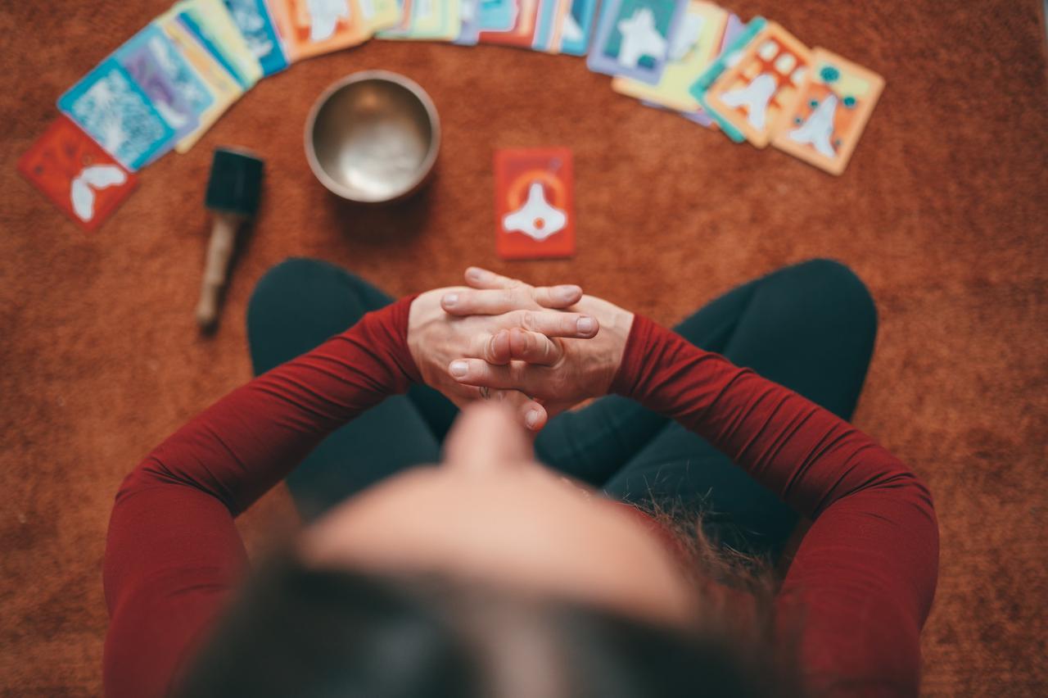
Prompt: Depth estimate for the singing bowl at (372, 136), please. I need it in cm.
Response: 88.8

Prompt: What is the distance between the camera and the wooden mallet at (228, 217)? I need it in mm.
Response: 857

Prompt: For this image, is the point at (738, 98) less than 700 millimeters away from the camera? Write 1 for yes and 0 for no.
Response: 0

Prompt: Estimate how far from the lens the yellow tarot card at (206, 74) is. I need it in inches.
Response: 35.4

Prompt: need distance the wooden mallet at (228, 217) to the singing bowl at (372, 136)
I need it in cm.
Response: 17.8

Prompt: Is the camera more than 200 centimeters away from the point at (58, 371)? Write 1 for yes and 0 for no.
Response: 0

